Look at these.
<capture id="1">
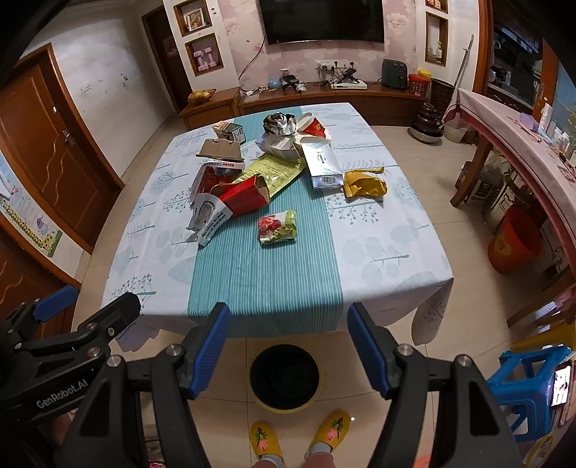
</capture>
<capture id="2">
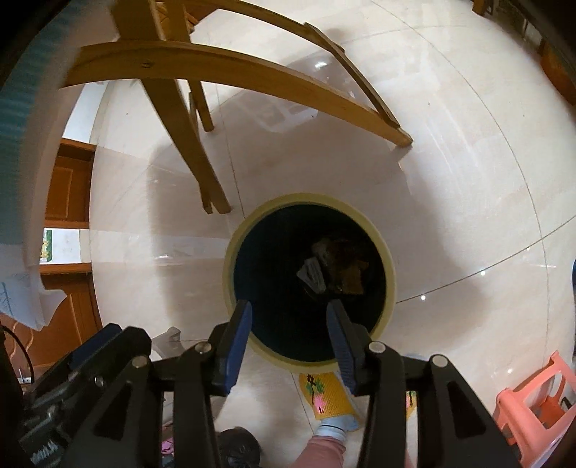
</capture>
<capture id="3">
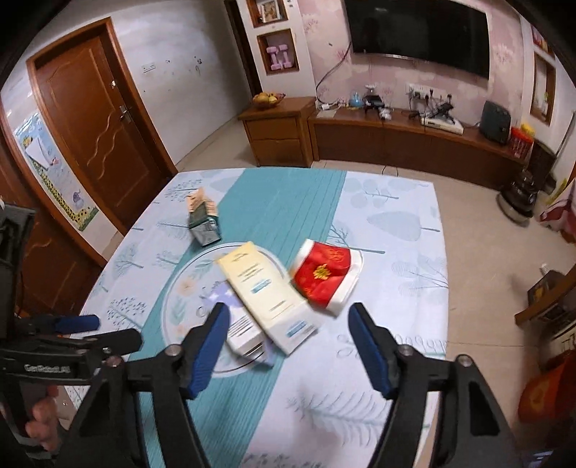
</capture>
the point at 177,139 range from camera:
1981 millimetres
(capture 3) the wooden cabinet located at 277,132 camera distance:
1400 millimetres
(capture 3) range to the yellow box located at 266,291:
229 millimetres
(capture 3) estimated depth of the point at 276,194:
393 millimetres
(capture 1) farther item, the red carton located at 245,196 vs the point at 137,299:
the red carton located at 245,196
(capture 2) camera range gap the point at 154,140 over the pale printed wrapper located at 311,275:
341 millimetres
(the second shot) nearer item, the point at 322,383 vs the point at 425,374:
the point at 425,374
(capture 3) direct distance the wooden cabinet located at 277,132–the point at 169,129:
1325 millimetres
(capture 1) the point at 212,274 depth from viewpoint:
326 millimetres
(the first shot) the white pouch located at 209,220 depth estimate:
347 millimetres
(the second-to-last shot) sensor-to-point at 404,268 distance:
433 millimetres
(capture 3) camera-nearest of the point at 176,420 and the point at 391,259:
the point at 176,420
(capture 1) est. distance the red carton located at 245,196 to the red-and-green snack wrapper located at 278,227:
78 millimetres
